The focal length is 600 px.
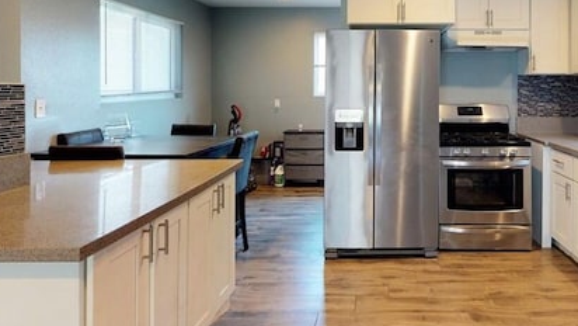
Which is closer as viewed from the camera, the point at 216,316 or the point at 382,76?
the point at 216,316

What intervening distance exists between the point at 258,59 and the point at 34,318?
685cm

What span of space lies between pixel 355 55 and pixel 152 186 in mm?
2415

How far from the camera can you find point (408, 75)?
4350mm

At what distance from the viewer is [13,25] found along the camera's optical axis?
2.23m

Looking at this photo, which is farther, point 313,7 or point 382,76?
point 313,7

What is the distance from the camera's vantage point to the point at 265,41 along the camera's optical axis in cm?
808

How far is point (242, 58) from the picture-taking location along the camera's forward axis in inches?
320

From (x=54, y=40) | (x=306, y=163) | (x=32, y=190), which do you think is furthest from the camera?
(x=306, y=163)

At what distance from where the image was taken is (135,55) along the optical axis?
5897mm

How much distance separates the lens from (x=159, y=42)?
21.6 ft

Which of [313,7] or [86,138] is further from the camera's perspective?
[313,7]

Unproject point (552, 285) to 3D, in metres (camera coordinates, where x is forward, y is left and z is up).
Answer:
(3.74, -1.64, -0.77)

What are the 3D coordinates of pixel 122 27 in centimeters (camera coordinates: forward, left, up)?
(564, 155, 126)

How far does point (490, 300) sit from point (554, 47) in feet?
7.89

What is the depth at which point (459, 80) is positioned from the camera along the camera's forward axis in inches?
207

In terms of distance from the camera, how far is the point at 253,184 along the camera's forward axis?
7.69m

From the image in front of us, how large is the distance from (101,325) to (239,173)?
279cm

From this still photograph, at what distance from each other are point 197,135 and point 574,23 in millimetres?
3428

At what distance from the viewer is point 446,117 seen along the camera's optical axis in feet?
17.0

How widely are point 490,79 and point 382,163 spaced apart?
150 cm

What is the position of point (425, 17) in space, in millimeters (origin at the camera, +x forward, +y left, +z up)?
(4543, -1050, 1114)

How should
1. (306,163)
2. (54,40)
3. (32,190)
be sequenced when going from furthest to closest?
(306,163) > (54,40) > (32,190)
